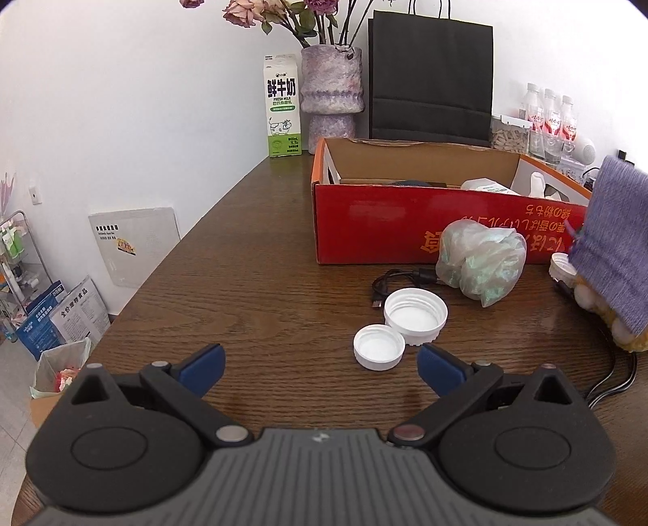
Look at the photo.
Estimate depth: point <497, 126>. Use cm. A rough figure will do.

Depth: 52 cm.

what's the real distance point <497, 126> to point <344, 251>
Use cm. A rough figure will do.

approx 53 cm

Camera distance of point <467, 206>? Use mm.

Approximately 215 mm.

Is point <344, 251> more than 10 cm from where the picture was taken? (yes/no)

Yes.

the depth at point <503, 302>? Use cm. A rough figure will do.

Somewhere near 21 cm.

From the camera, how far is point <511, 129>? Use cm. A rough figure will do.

That's 51 cm.

